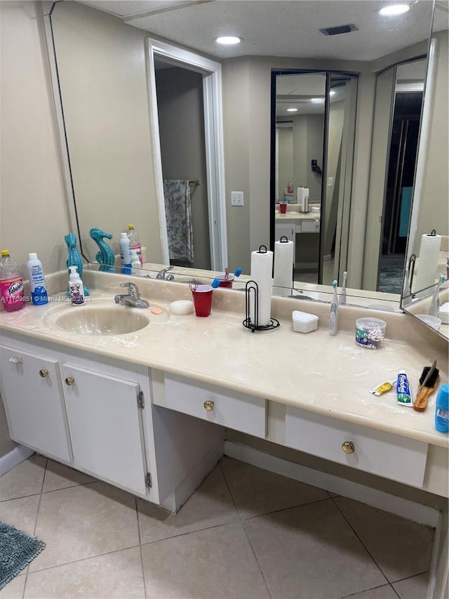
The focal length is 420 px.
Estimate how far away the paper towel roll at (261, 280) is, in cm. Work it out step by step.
Edge pixels: (262, 245), (260, 325)
Actual size across the line of sight: about 29.5 cm
Size in pixels = sqrt((262 - 260)^2 + (325 - 245)^2) = 80 px
Depth = focal length * actual size / size in pixels = 420 * 29.5 / 80 = 154.9 cm
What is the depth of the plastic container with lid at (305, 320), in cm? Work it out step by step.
Edge pixels: (291, 321), (318, 321)
Actual size across the line of sight: about 9.9 cm
Size in pixels = 318 - 291 = 27 px
Depth = focal length * actual size / size in pixels = 420 * 9.9 / 27 = 154.0 cm
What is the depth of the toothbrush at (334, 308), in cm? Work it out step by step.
Edge pixels: (335, 280), (332, 335)
Actual size across the line of sight: about 20.3 cm
Size in pixels = sqrt((335 - 332)^2 + (335 - 280)^2) = 55 px
Depth = focal length * actual size / size in pixels = 420 * 20.3 / 55 = 155.0 cm
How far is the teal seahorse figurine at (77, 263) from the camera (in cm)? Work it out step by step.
Edge pixels: (70, 233), (84, 296)
Actual size across the line of sight: about 31.2 cm
Size in pixels = sqrt((84 - 70)^2 + (296 - 233)^2) = 65 px
Depth = focal length * actual size / size in pixels = 420 * 31.2 / 65 = 201.6 cm
